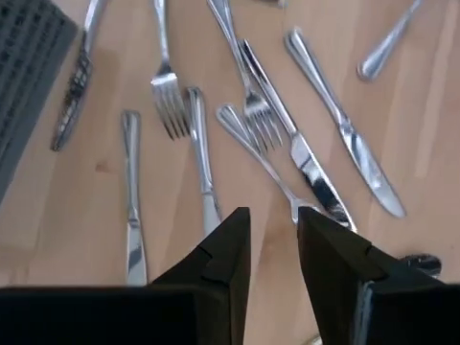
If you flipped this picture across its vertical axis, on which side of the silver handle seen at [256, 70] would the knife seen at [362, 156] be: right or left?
left
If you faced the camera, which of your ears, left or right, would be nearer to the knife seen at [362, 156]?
left
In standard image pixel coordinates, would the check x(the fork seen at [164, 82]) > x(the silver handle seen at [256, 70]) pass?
no
